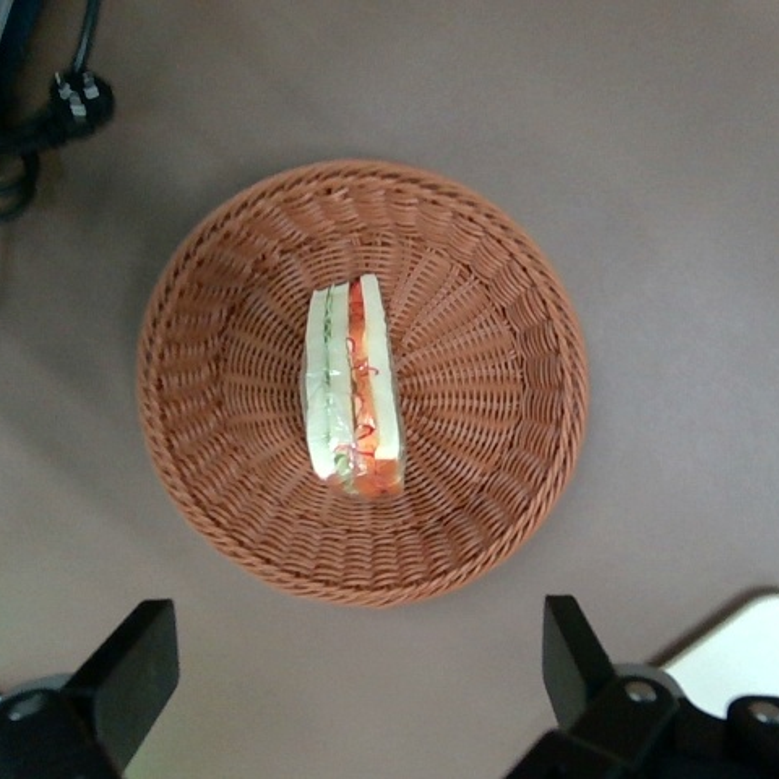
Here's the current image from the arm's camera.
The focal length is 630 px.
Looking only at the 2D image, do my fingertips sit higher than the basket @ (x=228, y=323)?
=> No.
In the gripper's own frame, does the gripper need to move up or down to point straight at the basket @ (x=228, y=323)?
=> Up.
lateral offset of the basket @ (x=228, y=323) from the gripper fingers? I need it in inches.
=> Left by 5.3in.
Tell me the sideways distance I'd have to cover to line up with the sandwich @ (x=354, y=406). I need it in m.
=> Left by 0.035m.
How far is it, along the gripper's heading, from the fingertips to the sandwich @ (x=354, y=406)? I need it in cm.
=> About 19.3cm.
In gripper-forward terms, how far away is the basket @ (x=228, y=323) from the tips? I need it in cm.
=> About 28.8cm.
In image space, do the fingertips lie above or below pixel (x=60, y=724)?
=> Above.
